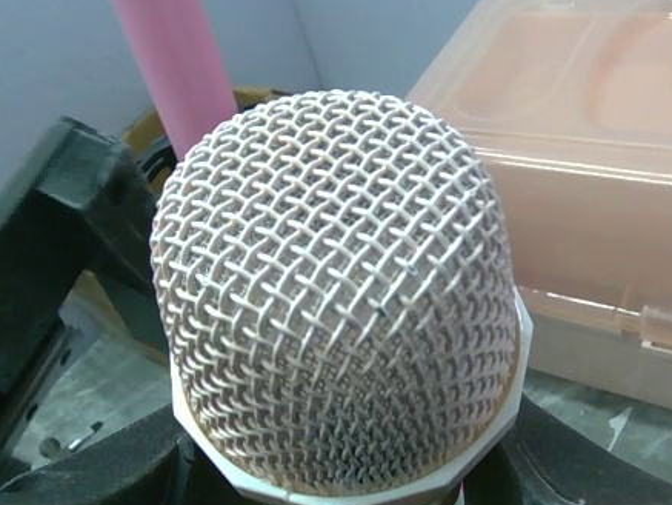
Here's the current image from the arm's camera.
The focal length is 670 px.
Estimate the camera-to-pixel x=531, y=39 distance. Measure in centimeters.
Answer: approximately 42.2 cm
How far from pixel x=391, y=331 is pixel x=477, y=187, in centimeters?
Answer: approximately 2.2 cm
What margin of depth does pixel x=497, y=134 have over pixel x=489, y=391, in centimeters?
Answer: approximately 28.1 cm
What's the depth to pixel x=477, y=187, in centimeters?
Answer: approximately 8.1 cm
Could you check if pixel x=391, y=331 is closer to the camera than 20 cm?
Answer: yep
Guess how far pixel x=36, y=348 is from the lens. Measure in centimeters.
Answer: approximately 20.1 cm
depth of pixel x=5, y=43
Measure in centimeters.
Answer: approximately 62.1 cm
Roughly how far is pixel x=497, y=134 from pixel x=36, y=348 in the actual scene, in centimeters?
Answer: approximately 25.9 cm
